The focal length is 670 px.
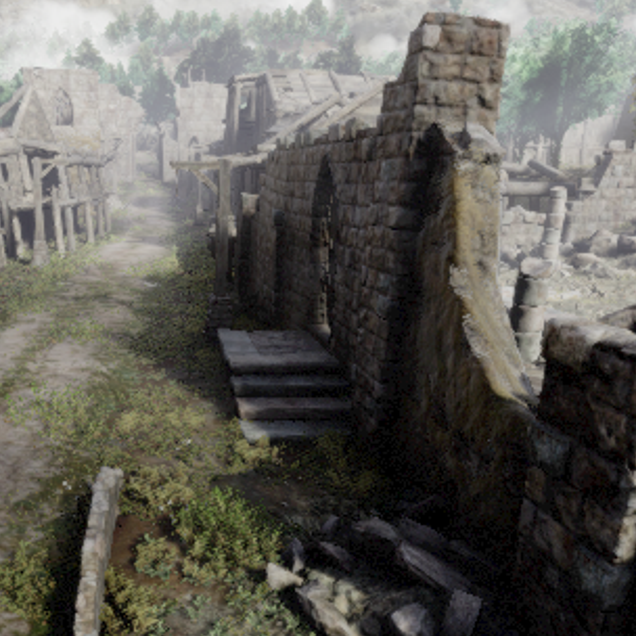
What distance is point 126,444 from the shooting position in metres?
11.6

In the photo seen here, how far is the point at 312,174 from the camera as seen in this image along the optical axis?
16.6m

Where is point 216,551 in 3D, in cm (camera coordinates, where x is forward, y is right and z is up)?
(848, -134, -306)

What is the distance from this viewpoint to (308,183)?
17.0 meters

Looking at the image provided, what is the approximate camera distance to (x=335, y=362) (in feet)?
48.0

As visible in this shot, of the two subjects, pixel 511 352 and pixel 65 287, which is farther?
pixel 65 287

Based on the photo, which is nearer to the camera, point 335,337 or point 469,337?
point 469,337

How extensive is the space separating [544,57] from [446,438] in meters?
35.1

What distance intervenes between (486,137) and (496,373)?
3.33 meters

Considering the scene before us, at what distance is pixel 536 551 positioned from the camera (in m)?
7.19

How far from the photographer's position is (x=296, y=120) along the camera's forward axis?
40.1m

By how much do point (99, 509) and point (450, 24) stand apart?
8.32 m

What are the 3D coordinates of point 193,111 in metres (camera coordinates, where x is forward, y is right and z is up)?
(78.38, -14.91, 23.88)

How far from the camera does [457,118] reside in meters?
10.7

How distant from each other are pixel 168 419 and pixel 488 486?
6204 mm

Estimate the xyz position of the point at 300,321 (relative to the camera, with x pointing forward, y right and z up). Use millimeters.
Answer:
(18134, -587, -115)

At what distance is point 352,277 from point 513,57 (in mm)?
29966

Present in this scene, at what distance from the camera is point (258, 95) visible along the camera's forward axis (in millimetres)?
52477

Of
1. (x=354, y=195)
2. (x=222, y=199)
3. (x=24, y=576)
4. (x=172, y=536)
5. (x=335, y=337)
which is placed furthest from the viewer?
(x=222, y=199)

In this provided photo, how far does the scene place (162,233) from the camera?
45.1 meters

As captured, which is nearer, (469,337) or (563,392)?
(563,392)

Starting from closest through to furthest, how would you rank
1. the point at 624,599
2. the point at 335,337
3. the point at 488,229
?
the point at 624,599, the point at 488,229, the point at 335,337

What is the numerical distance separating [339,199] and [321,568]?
8417mm
